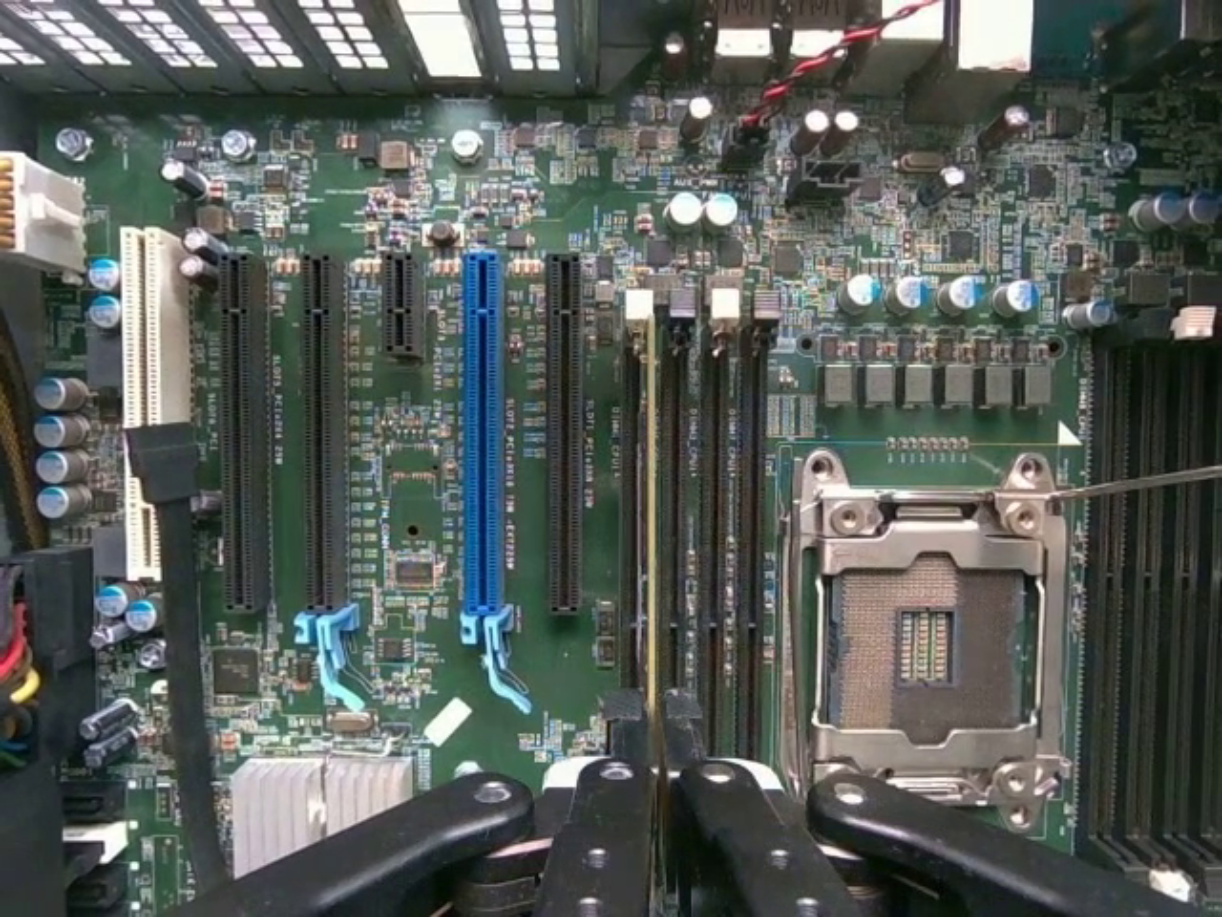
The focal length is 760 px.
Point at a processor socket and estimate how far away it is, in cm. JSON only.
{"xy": [927, 640], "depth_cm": 19.7}
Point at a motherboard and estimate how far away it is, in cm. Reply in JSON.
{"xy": [436, 497], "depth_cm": 19.6}
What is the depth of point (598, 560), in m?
0.197
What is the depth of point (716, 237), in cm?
19.5
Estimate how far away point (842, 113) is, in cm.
18.3
